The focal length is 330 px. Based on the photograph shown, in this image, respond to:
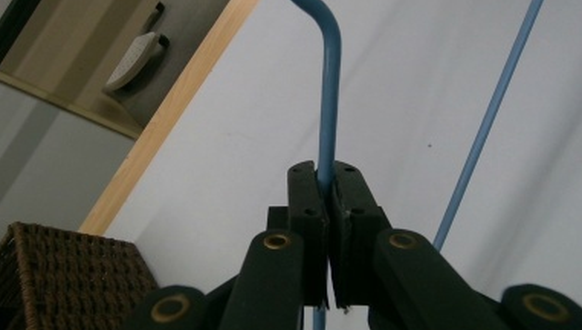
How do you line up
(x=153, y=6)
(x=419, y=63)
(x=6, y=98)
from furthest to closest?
(x=153, y=6) > (x=6, y=98) > (x=419, y=63)

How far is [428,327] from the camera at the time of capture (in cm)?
5.0

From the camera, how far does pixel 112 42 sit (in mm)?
1202

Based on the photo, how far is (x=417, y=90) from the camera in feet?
0.844

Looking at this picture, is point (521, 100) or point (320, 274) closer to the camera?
point (320, 274)

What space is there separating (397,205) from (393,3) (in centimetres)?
18.4

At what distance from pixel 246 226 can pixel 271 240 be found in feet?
0.767

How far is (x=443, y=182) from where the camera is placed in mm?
225

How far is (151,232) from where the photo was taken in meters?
0.371

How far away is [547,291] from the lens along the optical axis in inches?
2.30

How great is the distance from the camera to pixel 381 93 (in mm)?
274

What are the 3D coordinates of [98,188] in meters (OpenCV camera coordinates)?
(-0.806, 0.099, 1.372)

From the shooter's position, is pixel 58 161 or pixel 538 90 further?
pixel 58 161

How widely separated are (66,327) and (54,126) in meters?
1.199

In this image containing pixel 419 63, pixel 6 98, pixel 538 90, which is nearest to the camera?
pixel 538 90

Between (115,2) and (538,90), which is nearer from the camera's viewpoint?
(538,90)

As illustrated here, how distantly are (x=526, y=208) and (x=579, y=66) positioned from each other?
9.5 centimetres

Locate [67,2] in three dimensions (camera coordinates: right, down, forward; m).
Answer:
(-0.725, -0.529, 1.070)

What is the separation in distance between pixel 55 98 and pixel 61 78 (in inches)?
2.92

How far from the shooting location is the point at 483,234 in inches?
7.96

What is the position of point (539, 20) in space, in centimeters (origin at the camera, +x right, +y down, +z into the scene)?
(16.9, -9.8, 22.6)

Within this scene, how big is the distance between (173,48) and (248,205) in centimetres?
157.4

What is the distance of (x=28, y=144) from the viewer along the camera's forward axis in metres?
1.137
